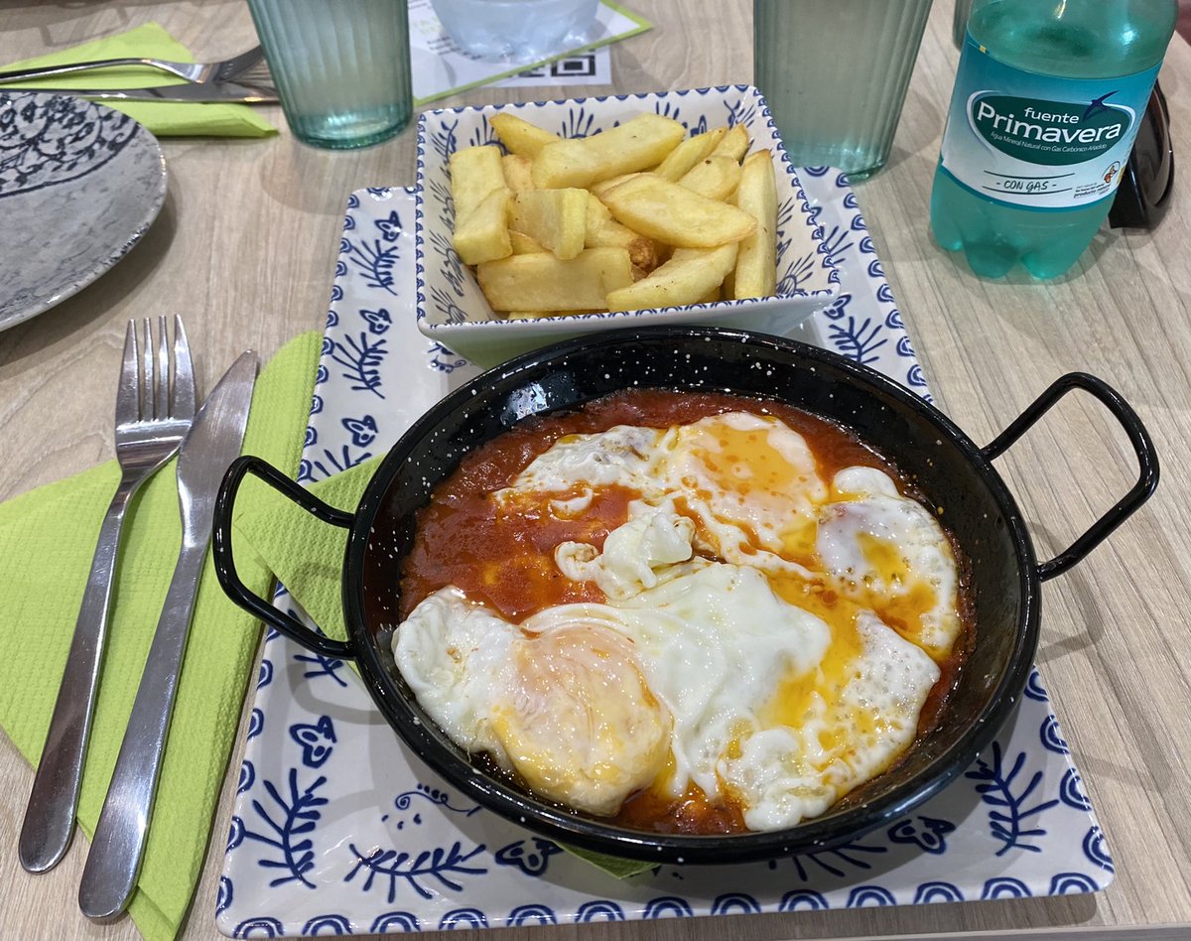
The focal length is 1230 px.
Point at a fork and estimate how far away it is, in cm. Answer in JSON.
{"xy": [81, 673], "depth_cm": 35.4}
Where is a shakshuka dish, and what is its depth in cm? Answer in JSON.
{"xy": [684, 608], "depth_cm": 33.3}
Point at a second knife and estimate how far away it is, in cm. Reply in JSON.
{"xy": [165, 647], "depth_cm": 35.9}
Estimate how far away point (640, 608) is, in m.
0.337
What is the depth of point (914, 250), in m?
0.508
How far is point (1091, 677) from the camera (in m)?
0.363
